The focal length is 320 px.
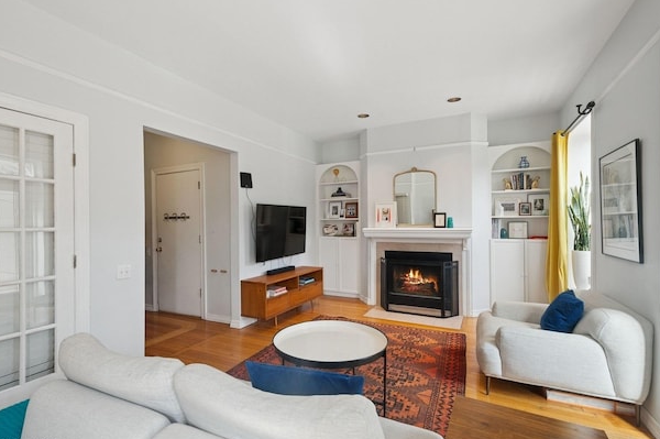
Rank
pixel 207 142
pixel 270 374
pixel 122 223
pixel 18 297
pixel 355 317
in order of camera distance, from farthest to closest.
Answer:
pixel 355 317
pixel 207 142
pixel 122 223
pixel 18 297
pixel 270 374

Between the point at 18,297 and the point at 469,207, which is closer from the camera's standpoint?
the point at 18,297

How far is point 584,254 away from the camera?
142 inches

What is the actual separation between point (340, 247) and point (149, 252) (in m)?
3.07

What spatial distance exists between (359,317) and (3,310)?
3.62 meters

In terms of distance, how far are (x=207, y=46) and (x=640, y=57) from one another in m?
3.18

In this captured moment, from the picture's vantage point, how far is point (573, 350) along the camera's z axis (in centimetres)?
222

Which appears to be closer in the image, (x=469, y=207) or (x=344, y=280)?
(x=469, y=207)

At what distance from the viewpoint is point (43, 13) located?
2.20 m

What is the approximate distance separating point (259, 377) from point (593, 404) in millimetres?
2460

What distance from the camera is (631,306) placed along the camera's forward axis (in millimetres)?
2333

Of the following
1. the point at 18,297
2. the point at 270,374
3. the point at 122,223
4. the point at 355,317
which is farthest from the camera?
the point at 355,317

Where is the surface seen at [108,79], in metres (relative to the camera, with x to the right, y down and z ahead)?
(-1.81, -1.14, 2.59)

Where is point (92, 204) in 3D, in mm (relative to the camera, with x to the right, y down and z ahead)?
(-1862, -120, 2482)

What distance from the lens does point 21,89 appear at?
6.85ft

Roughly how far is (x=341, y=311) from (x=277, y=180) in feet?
7.12

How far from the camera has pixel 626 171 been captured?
7.75 ft

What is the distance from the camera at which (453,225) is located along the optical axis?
4.70 metres

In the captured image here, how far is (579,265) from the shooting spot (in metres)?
3.66

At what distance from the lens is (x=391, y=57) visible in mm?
2980

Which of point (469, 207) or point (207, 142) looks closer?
point (207, 142)

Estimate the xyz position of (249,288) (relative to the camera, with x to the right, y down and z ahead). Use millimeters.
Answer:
(-1013, 867, 3999)

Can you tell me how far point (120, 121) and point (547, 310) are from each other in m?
3.87
